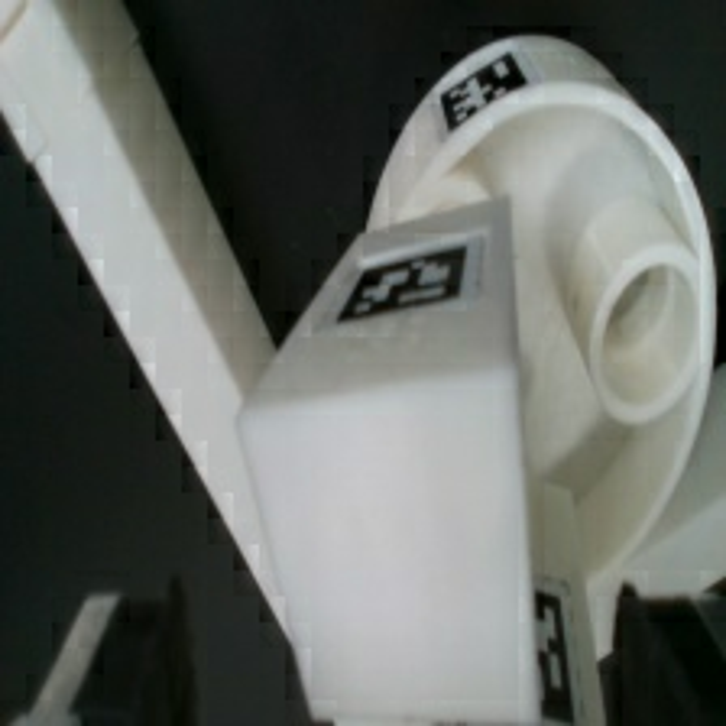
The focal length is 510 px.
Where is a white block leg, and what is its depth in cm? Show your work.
Location: (390, 487)
Edge pixels: (254, 478), (519, 462)
Apparent size = sqrt((519 - 254)^2 + (478 - 462)^2) = 265 px
Real size ≈ 3.3 cm
Depth = focal length * real size / apparent size = 510 * 3.3 / 265 = 6.4 cm
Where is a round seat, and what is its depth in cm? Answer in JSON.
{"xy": [601, 309], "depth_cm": 13.9}
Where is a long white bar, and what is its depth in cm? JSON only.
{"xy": [115, 260], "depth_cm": 13.3}
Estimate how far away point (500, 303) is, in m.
0.069
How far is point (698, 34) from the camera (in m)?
0.148
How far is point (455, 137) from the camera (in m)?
0.126
